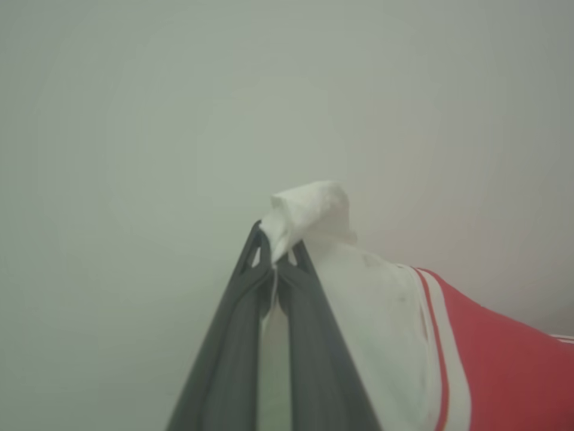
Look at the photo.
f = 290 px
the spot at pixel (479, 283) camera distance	10.4 in
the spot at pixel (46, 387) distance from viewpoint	10.1 in
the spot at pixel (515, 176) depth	10.3 in
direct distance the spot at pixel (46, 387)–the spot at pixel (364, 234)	12.4 in
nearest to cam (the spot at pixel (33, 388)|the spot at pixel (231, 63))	the spot at pixel (231, 63)
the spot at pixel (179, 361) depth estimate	10.2 in
